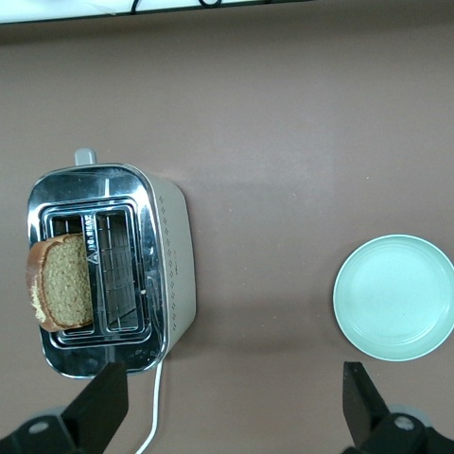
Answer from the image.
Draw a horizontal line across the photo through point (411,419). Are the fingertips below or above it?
above

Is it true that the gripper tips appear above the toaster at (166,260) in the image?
no

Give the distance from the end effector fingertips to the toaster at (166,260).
approximately 0.290 m

